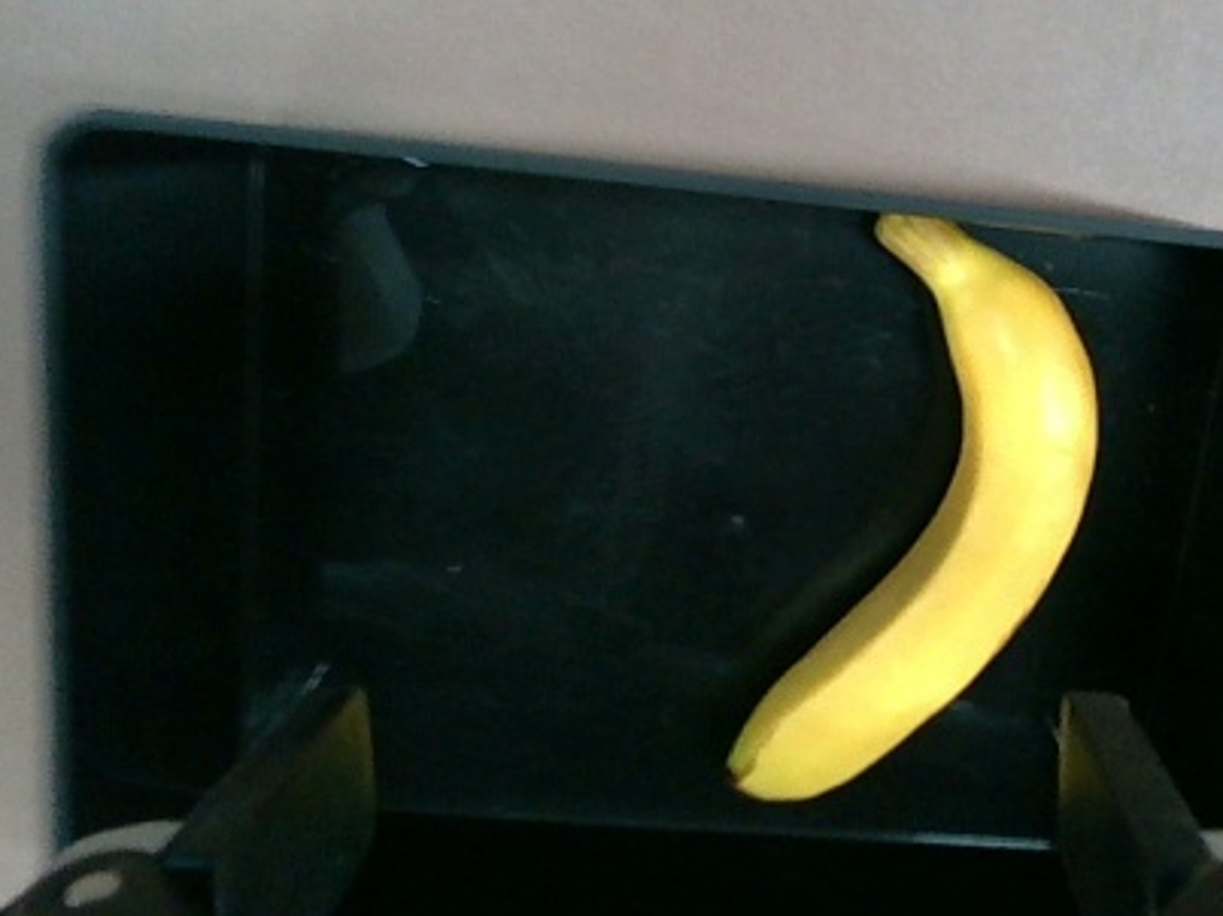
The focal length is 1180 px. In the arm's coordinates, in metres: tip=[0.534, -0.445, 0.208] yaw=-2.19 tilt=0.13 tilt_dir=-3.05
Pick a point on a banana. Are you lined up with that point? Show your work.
Banana: pixel (911, 647)
Spot straight below the gripper: (699, 394)
Gap right in the picture ~ 0.059 m
Gap up in the picture ~ -0.069 m
Picture right, in the arm's axes = (cos(yaw), sin(yaw)) = (cos(-2.19), sin(-2.19)) = (-0.580, -0.814)
Picture up, in the arm's axes = (-sin(yaw), cos(yaw)) = (0.814, -0.580)
Move = gap right * picture right + gap up * picture up = 0.059 * (-0.580, -0.814) + (-0.069) * (0.814, -0.580) = (-0.090, -0.008) m
New position = tip + move = (0.534, -0.445) + (-0.090, -0.008) = (0.444, -0.453) m
Length of the move = sqrt((-0.090)**2 + (-0.008)**2) = 0.090 m
Lined up (within 0.02 m)? 0.090 >= 0.02, so no
